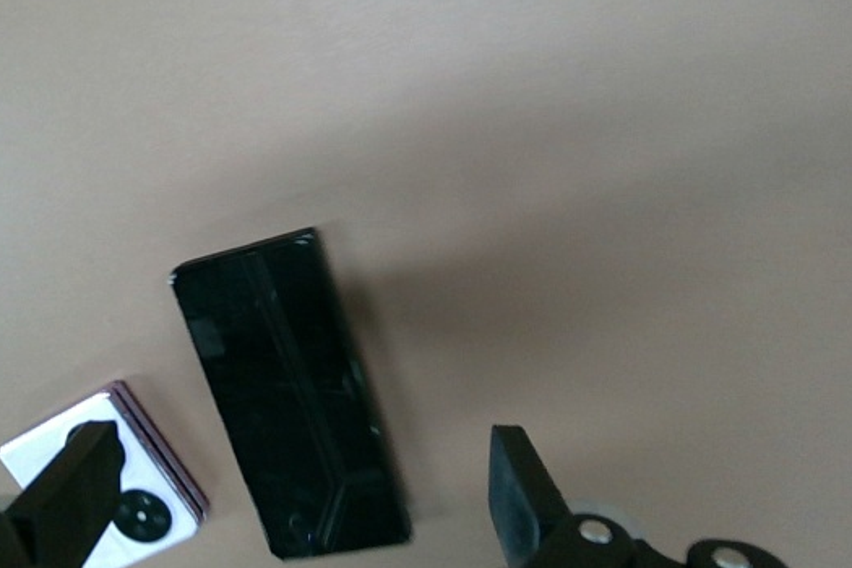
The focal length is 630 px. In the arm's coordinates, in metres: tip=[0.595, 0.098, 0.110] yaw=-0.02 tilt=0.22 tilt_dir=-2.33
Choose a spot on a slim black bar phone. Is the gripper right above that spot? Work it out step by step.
Slim black bar phone: at (294, 413)
Spot straight below the gripper: (363, 272)
Gap right in the image ≈ -0.031 m
Gap up in the image ≈ -0.066 m
Image right, in the arm's axes = (cos(yaw), sin(yaw)) = (cos(-0.02), sin(-0.02)) = (1.000, -0.020)
Image up, in the arm's axes = (-sin(yaw), cos(yaw)) = (0.020, 1.000)
Move = gap right × image right + gap up × image up = -0.031 × (1.000, -0.020) + (-0.066) × (0.020, 1.000) = (-0.032, -0.065) m
Target = tip + move = (0.595, 0.098) + (-0.032, -0.065) = (0.563, 0.033) m
Distance to move = √((-0.032)² + (-0.065)²) = 0.072 m
Lined up (within 0.02 m)? 0.072 ≥ 0.02, so no
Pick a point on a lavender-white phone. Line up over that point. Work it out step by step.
Lavender-white phone: at (138, 461)
Spot straight below the gripper: (363, 272)
Gap right in the image ≈ -0.107 m
Gap up in the image ≈ -0.094 m
Image right, in the arm's axes = (cos(yaw), sin(yaw)) = (cos(-0.02), sin(-0.02)) = (1.000, -0.020)
Image up, in the arm's axes = (-sin(yaw), cos(yaw)) = (0.020, 1.000)
Move = gap right × image right + gap up × image up = -0.107 × (1.000, -0.020) + (-0.094) × (0.020, 1.000) = (-0.109, -0.092) m
Target = tip + move = (0.595, 0.098) + (-0.109, -0.092) = (0.486, 0.006) m
Distance to move = √((-0.109)² + (-0.092)²) = 0.143 m
Lined up before moving (within 0.02 m)? 0.143 ≥ 0.02, so no
